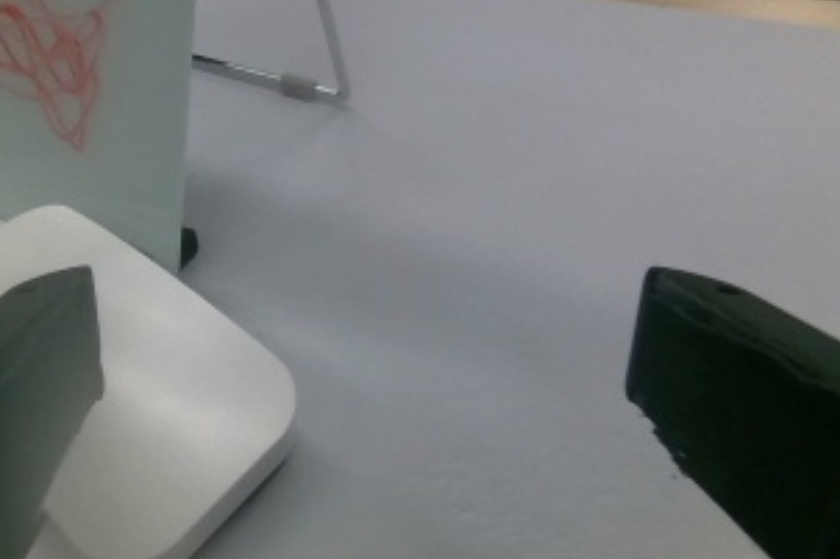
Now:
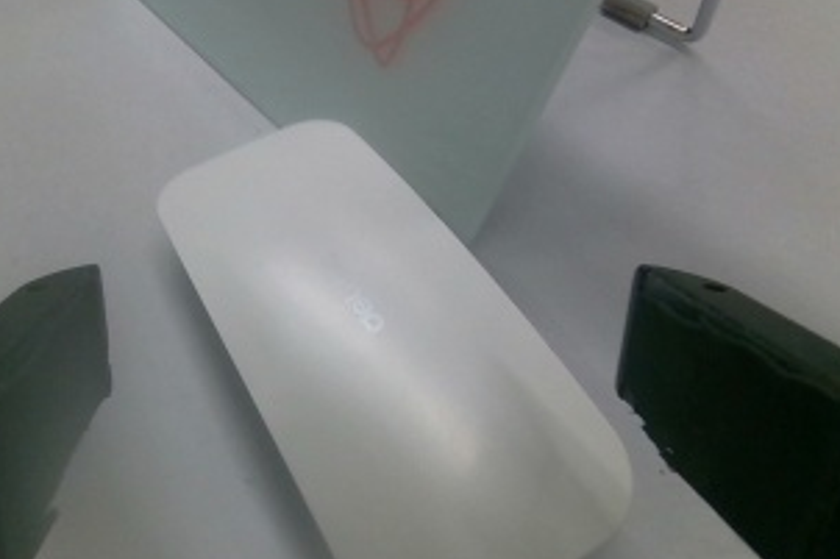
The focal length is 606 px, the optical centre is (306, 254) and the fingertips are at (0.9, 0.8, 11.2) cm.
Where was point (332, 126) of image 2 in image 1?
[50, 207]
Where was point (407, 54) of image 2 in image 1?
[91, 136]
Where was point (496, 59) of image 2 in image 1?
[146, 119]
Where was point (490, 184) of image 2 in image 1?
[171, 215]
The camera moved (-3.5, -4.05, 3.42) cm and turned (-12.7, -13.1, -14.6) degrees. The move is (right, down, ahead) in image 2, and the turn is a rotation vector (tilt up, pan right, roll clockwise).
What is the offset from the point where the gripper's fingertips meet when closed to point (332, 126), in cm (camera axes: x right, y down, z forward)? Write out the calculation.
Match in image 1: (50, 207)
Lens distortion: small
Without the rotation = (50, 207) rotated by (12.7, 13.1, 14.6) degrees = (228, 30)
Parallax in x = 228 - 332 = -104 px
Pixels from centre = 228 - 306 = -78 px
Depth = (focal length * move right - pixels from centre * move ahead) / parallax = (606 * (-3.5) - (-78) * 3.42) / (-104) = (-2121 - (-266.76)) / (-104) = -1854.24 / (-104) = 17.8 cm
Right of the camera = (x - centre x) * depth / focal length = (332 - 306) * 17.8 / 606 = 0.8 cm
Down from the camera = (y - centre y) * depth / focal length = (126 - 254) * 17.8 / 606 = -3.8 cm
From the fingertips = (right, down, depth) - fingertips = (0.8, -3.8, 17.8) - (0.9, 0.8, 11.2) = (-0.1, -4.6, 6.6) cm
Between the fingers? no
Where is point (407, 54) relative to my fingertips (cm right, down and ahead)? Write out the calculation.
Match in image 1: (91, 136)
Lens distortion: small
Without the rotation = (91, 136) rotated by (12.7, 13.1, 14.6) degrees = (281, -38)
Parallax in x = 281 - 407 = -126 px
Pixels from centre = 281 - 306 = -25 px
Depth = (focal length * move right - pixels from centre * move ahead) / parallax = (606 * (-3.5) - (-25) * 3.42) / (-126) = (-2121 - (-85.5)) / (-126) = -2035.5 / (-126) = 16.2 cm
Right of the camera = (x - centre x) * depth / focal length = (407 - 306) * 16.2 / 606 = 2.7 cm
Down from the camera = (y - centre y) * depth / focal length = (54 - 254) * 16.2 / 606 = -5.3 cm
From the fingertips = (right, down, depth) - fingertips = (2.7, -5.3, 16.2) - (0.9, 0.8, 11.2) = (1.8, -6.1, 5.0) cm
Between the fingers? no
